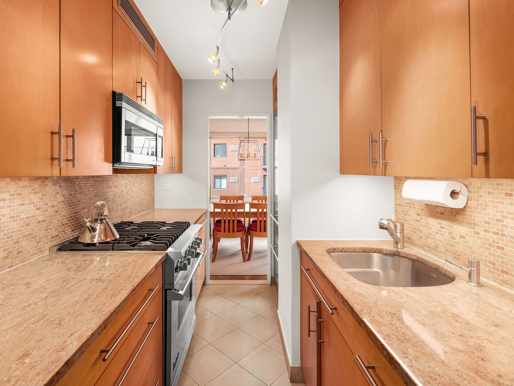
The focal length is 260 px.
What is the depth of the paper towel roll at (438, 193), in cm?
119.3
